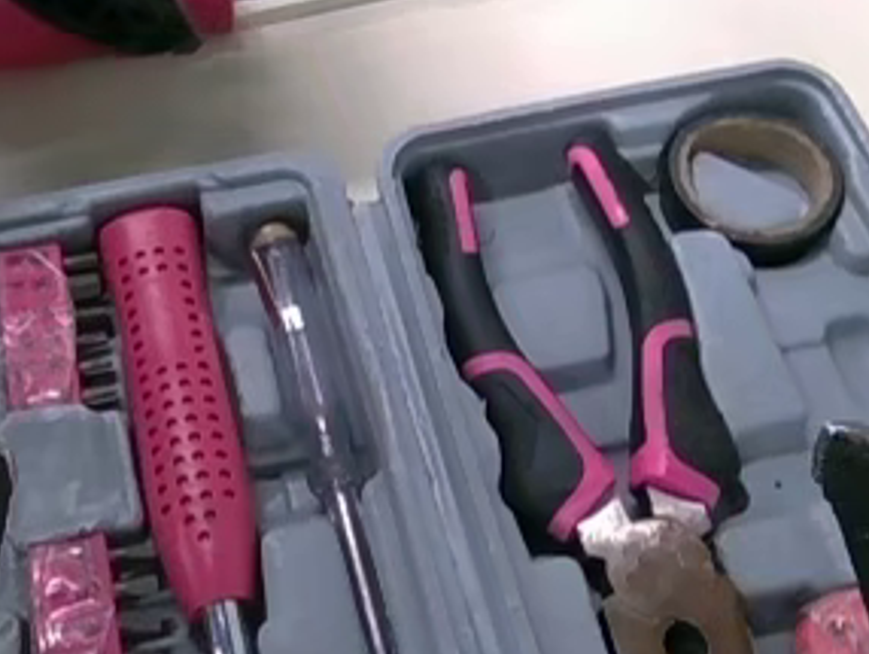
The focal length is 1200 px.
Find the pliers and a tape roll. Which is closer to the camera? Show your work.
Pliers: pixel (669, 609), depth ≈ 23.2 cm
Tape roll: pixel (745, 138), depth ≈ 29.6 cm
Depths: 23.2 < 29.6
Closer: pliers
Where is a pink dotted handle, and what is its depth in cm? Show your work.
Location: (183, 427)
Endpoints: (130, 419), (232, 401)
Apparent size = √((232 - 130)² + (419 - 401)²) = 104 px
Actual size ≈ 2.3 cm
Distance = focal length × actual size / apparent size = 1200 × 2.3 / 104 = 26.5 cm
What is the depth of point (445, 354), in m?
0.264
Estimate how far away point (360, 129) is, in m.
0.313
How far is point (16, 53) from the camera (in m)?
0.326
